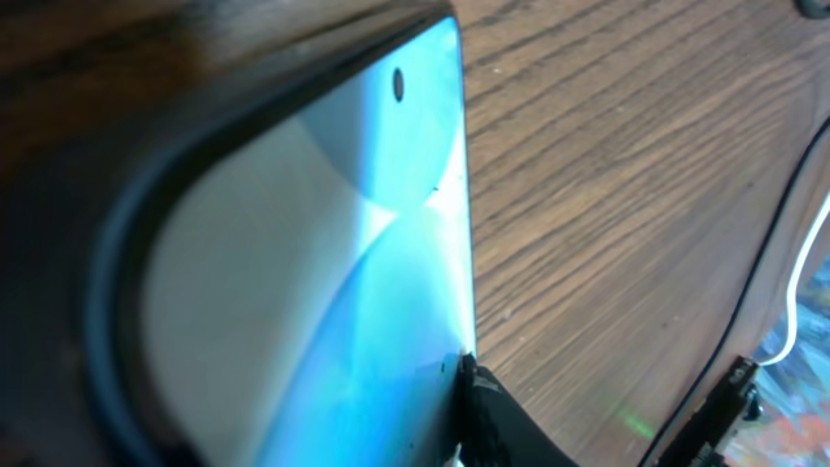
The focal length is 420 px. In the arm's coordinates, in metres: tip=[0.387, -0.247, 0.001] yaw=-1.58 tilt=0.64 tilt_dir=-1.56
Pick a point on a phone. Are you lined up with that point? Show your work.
Phone: at (237, 251)
Where the gripper would land, going straight down: (411, 383)
Offset right in the image ≈ -0.031 m
Offset up in the image ≈ 0.045 m
Image right, in the arm's axes = (cos(yaw), sin(yaw)) = (cos(-1.58), sin(-1.58)) = (-0.009, -1.000)
Image up, in the arm's axes = (-sin(yaw), cos(yaw)) = (1.000, -0.009)
Move = offset right × image right + offset up × image up = -0.031 × (-0.009, -1.000) + 0.045 × (1.000, -0.009) = (0.045, 0.031) m
New position = tip + move = (0.387, -0.247) + (0.045, 0.031) = (0.432, -0.216) m
Length of the move = √(0.045² + 0.031²) = 0.055 m
Lined up (within 0.02 m)? 0.055 ≥ 0.02, so no
